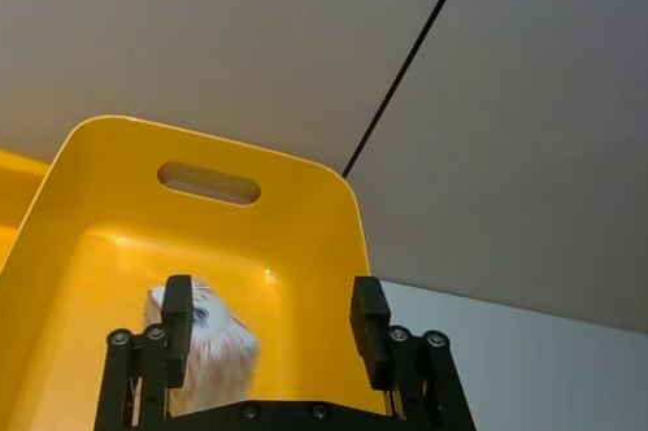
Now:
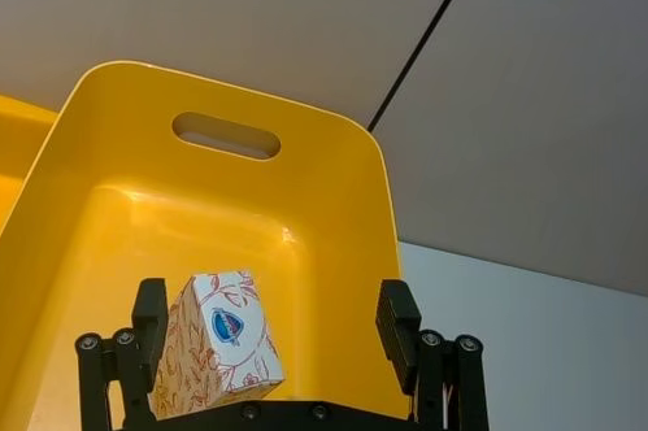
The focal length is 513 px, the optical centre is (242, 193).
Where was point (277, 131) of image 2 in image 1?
[256, 178]
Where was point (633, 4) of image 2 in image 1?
[573, 61]
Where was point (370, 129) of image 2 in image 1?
[344, 174]
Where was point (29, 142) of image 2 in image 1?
[19, 192]
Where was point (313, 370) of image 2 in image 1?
hidden
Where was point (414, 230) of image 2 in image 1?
[391, 268]
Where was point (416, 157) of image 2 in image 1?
[388, 200]
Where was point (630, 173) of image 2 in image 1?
[588, 211]
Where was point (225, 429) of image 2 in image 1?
on the gripper
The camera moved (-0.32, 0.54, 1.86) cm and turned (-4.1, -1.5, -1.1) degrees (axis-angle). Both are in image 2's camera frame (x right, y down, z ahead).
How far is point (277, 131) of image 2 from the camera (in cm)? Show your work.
Same point in image 1: (256, 178)
Lens distortion: small
Corrected for the turn = (256, 178) rotated by (4.1, 1.5, 1.1) degrees = (270, 141)
Disparity in y = 141 - 131 = 10 px
Pixels from centre = 141 - 193 = -52 px
Depth = (focal length · move down - pixels from centre · move ahead) / disparity = (513 · 0.54 - (-52) · 1.86) / 10 = (277.02 - (-96.72)) / 10 = 373.74 / 10 = 37.4 cm
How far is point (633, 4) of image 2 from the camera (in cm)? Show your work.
Same point in image 1: (573, 61)
Lens distortion: small
Corrected for the turn = (573, 61) rotated by (4.1, 1.5, 1.1) degrees = (603, 25)
Disparity in x = 603 - 633 = -30 px
Pixels from centre = 603 - 242 = 361 px
Depth = (focal length · move right - pixels from centre · move ahead) / disparity = (513 · (-0.32) - 361 · 1.86) / (-30) = (-164.16 - 671.46) / (-30) = -835.62 / (-30) = 27.9 cm
